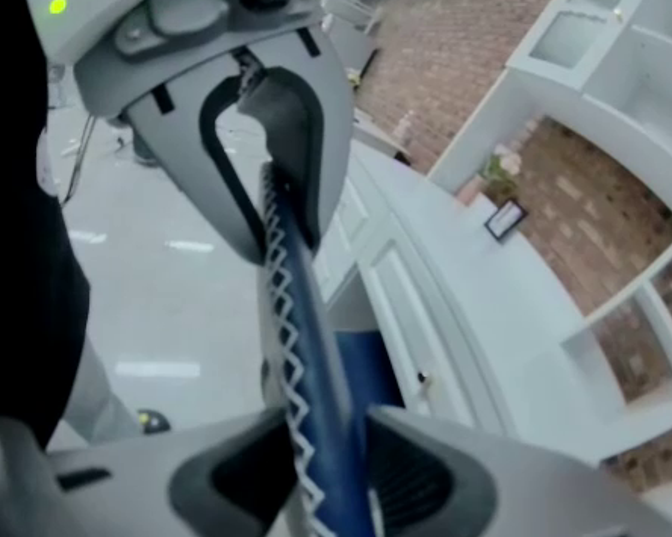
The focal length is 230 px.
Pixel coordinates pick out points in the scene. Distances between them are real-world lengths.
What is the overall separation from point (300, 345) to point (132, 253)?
1235mm

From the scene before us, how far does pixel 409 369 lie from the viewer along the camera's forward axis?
340mm

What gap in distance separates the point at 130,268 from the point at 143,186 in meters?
0.691

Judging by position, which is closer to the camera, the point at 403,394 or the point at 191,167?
the point at 191,167

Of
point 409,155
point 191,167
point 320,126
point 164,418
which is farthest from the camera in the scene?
point 409,155

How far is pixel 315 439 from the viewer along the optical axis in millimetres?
60

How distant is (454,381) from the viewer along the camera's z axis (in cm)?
26.9

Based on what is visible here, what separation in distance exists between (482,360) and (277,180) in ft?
0.981

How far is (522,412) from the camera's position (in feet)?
0.667

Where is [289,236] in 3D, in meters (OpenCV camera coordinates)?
(-0.021, -0.015, 0.104)

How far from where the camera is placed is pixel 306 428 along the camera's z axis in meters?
0.063

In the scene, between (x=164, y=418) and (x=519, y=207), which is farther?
(x=519, y=207)

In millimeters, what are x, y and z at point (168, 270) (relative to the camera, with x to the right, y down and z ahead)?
(-764, -11, 903)

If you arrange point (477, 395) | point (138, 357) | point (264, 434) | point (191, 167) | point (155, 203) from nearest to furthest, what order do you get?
point (264, 434) < point (191, 167) < point (477, 395) < point (138, 357) < point (155, 203)

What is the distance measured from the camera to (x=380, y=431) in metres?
0.076

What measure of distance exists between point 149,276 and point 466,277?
1.159 metres

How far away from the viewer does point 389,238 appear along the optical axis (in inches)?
17.55

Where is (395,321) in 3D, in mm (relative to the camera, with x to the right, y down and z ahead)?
(110, 95, 397)

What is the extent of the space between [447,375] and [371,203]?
402 mm

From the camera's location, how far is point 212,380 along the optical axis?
690mm

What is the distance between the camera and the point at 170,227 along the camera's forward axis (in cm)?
106.0

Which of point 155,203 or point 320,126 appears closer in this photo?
point 320,126

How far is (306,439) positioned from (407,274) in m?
0.365
